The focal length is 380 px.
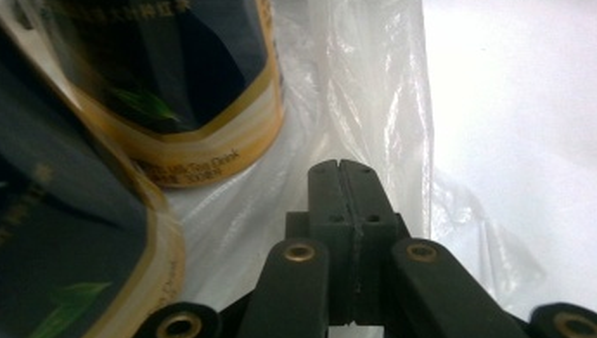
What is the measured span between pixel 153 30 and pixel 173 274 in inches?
2.11

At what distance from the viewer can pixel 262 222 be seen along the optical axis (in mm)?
97

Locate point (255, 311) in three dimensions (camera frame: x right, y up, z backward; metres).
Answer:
(-0.006, -0.021, -0.056)

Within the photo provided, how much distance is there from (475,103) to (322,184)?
0.279 ft

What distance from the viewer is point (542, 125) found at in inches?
5.42

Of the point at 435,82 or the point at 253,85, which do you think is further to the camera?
the point at 435,82

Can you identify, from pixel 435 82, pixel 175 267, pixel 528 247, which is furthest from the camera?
pixel 435 82

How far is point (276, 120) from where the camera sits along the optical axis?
4.05 inches

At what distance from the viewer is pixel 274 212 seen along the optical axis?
0.098 meters

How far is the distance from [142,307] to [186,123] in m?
0.043

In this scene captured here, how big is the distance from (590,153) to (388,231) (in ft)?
0.346

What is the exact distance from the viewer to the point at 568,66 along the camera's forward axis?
0.153 metres

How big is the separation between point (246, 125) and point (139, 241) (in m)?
0.043

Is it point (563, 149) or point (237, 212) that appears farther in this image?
point (563, 149)

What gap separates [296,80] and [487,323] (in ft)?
0.329

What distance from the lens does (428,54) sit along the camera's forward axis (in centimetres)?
15.1

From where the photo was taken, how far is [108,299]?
0.235ft

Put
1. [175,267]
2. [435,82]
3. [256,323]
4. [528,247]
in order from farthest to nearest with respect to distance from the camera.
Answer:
[435,82] > [528,247] > [175,267] > [256,323]

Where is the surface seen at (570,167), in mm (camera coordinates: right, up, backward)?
(95, 1, -130)

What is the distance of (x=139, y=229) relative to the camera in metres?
0.078

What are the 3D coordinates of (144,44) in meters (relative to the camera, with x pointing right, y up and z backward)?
(-0.030, 0.024, -0.073)

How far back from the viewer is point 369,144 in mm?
114

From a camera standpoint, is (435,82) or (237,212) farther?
(435,82)
